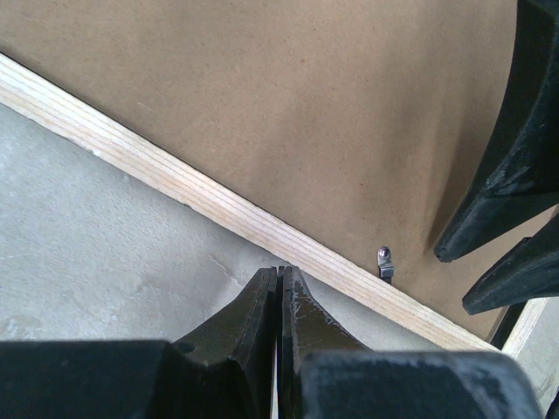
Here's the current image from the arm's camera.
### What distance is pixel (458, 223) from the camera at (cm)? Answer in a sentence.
The estimated depth of pixel (458, 223) from the camera is 16.6 cm.

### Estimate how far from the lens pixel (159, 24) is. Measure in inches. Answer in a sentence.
Measured from the camera, pixel (159, 24) is 6.0 in away.

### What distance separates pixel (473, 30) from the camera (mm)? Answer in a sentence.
Looking through the camera, pixel (473, 30) is about 194 mm away.

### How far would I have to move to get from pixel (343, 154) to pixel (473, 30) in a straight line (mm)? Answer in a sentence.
In the real scene, pixel (343, 154) and pixel (473, 30) are separated by 102 mm, point to point.

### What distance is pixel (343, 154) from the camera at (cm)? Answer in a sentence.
Seen from the camera, pixel (343, 154) lies at a depth of 17.8 cm.

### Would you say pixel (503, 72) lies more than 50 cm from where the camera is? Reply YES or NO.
NO

